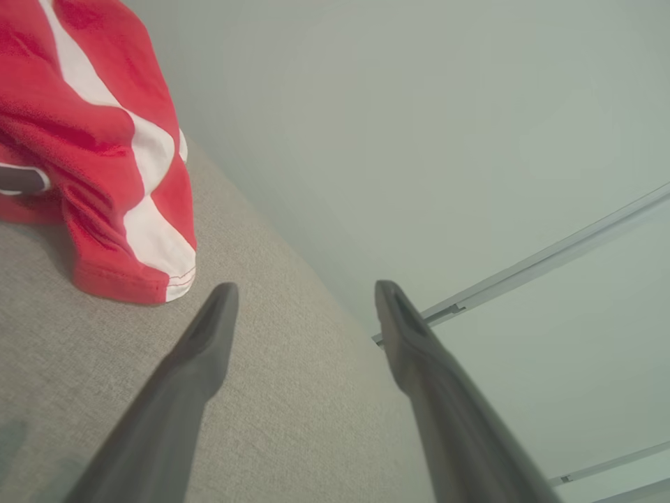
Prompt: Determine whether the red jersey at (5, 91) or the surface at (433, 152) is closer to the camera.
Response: The red jersey at (5, 91)

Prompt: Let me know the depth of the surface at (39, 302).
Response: 15.0 centimetres

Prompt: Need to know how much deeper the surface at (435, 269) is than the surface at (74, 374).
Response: 69.6 centimetres

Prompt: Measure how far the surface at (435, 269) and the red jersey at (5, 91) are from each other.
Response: 81.6 centimetres

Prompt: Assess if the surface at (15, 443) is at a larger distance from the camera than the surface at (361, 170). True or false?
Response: False

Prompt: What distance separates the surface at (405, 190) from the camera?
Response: 74.4 centimetres

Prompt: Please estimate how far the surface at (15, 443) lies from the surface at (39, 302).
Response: 6.2 centimetres

